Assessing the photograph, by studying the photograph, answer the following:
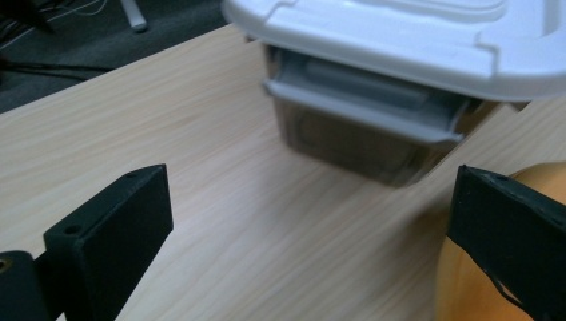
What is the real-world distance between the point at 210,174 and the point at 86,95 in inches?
6.75

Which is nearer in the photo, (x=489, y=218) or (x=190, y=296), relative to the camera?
(x=489, y=218)

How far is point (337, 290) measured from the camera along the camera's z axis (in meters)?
0.188

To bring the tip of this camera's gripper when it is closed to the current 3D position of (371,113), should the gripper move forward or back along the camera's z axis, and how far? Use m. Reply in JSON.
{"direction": "forward", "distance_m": 0.039}

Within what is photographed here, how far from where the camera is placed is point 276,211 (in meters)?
0.219

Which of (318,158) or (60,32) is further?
(60,32)

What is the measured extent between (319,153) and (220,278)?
0.118m

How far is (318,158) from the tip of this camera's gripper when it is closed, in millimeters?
130

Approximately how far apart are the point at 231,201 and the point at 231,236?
1.08 inches

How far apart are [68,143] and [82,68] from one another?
1309mm

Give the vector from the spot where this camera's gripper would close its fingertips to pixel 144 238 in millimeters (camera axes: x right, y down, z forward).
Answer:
(-45, 13, -39)

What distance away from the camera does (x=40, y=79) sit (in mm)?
1259

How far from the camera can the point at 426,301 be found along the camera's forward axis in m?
0.183

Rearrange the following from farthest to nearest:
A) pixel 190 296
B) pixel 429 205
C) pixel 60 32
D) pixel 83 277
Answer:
pixel 60 32 > pixel 429 205 > pixel 190 296 > pixel 83 277

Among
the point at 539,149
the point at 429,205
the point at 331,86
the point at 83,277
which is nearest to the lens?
the point at 83,277

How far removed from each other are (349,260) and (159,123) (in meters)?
0.204

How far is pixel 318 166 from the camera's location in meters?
0.240

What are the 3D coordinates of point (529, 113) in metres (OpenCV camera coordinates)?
(0.225, -0.043, 0.263)

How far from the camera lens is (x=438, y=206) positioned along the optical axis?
0.217m

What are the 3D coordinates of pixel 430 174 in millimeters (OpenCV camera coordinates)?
(118, 11, 232)

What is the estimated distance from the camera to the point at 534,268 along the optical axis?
6.3cm

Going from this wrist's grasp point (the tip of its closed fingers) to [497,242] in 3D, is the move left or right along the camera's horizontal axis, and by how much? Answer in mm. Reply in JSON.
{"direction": "right", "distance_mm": 44}

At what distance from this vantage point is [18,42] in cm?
141.8

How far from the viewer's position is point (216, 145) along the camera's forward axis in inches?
10.04

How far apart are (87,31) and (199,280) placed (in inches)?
67.88

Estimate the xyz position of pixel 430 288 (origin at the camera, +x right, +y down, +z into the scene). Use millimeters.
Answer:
(96, 83, 187)
